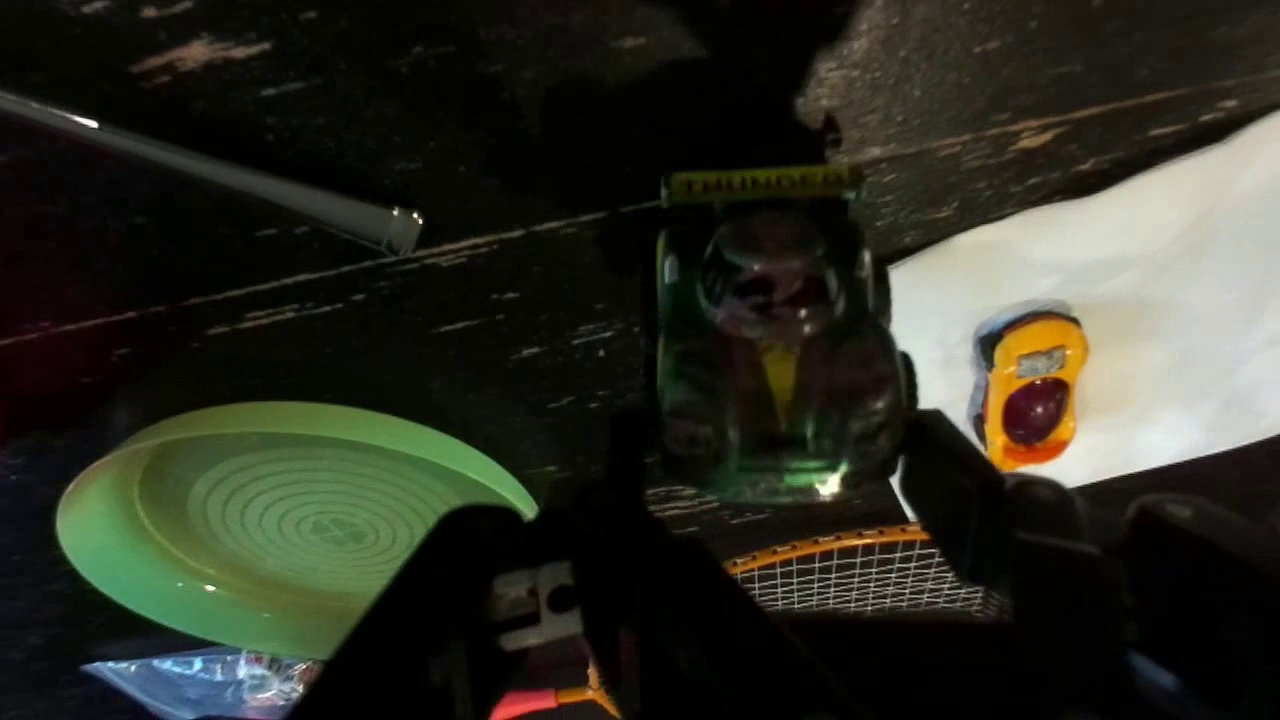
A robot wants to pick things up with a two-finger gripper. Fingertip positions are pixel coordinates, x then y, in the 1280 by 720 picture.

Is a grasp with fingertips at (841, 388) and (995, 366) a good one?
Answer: No

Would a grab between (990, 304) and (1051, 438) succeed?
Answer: Yes

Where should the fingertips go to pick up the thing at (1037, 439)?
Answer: [[943, 392], [1099, 366]]

